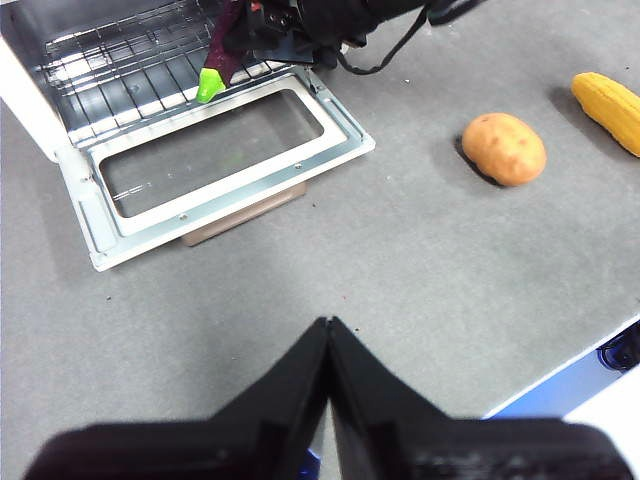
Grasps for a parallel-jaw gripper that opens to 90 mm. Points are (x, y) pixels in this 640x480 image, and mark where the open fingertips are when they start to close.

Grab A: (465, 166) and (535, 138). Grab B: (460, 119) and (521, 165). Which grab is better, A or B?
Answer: A

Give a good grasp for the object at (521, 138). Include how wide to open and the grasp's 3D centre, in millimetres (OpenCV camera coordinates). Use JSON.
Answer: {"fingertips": [[485, 183], [546, 151]], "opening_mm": 84, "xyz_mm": [198, -77, 478]}

